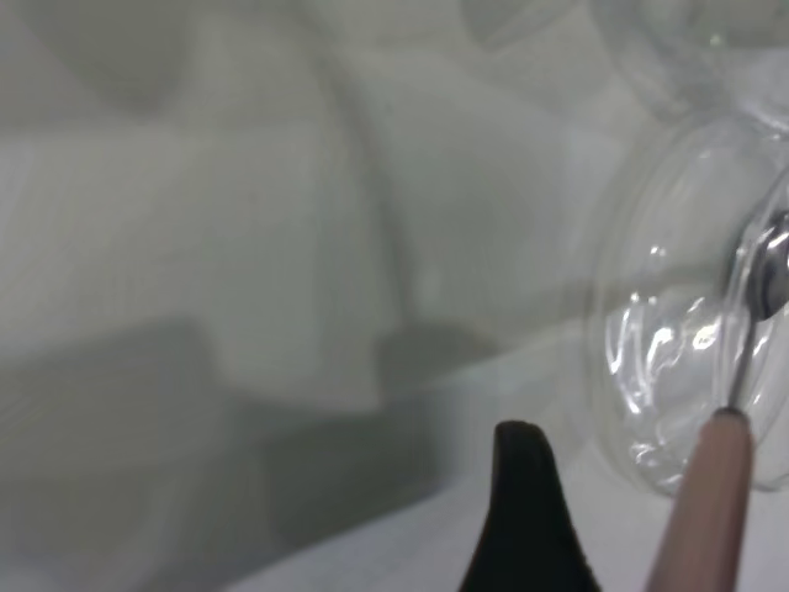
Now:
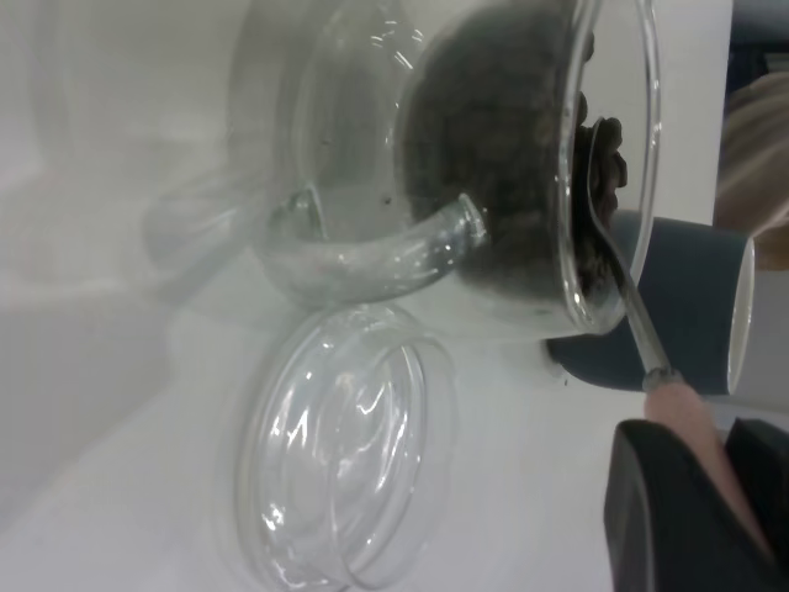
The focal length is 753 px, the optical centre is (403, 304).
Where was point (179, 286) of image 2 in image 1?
[496, 74]
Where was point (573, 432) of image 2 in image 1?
out of view
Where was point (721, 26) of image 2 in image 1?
out of view
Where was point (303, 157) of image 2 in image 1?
out of view
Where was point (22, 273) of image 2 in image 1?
[306, 22]
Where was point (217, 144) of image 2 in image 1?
out of view
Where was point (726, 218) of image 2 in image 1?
out of view
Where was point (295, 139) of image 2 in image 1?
out of view
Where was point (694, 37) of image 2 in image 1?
out of view
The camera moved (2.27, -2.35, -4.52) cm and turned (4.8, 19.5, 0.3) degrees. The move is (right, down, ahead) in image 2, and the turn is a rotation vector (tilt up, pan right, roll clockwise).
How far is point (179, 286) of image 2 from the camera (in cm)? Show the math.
Match in image 1: (496, 74)
Lens distortion: small
Without the rotation = (496, 74) rotated by (-4.8, -19.5, -0.3) degrees = (236, 139)
Shift in y = 139 - 286 = -147 px
Pixels from centre = 139 - 304 = -165 px
Depth = (focal length * move down - pixels from centre * move ahead) / shift = (753 * (-2.35) - (-165) * (-4.52)) / (-147) = (-1769.55 - 745.8) / (-147) = -2515.35 / (-147) = 17.1 cm
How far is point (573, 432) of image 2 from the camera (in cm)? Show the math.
Match in image 1: out of view, so can't triangulate
Depth ≈ 46.8 cm
